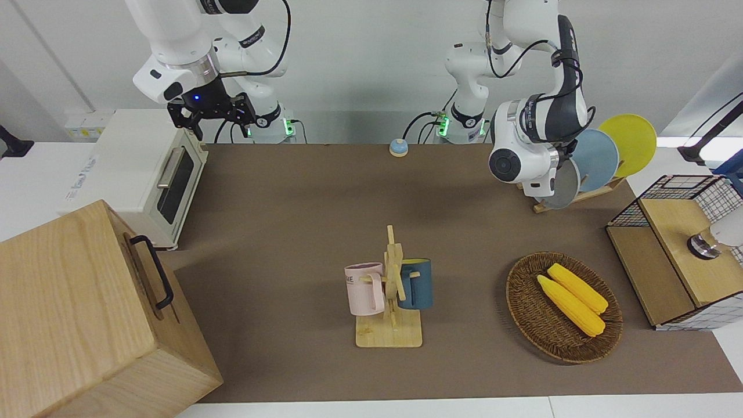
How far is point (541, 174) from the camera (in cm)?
80.0
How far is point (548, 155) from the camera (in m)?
0.79
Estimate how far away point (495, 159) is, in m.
0.75
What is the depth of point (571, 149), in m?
0.91
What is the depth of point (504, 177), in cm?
75.0
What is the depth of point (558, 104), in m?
0.68
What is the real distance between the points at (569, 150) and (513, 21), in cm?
36.2
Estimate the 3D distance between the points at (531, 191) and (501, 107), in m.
0.22
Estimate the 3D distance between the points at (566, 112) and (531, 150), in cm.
10.3
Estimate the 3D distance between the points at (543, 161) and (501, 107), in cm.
14.9
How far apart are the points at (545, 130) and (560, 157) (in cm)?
18.5
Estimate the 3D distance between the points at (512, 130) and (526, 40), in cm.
20.2
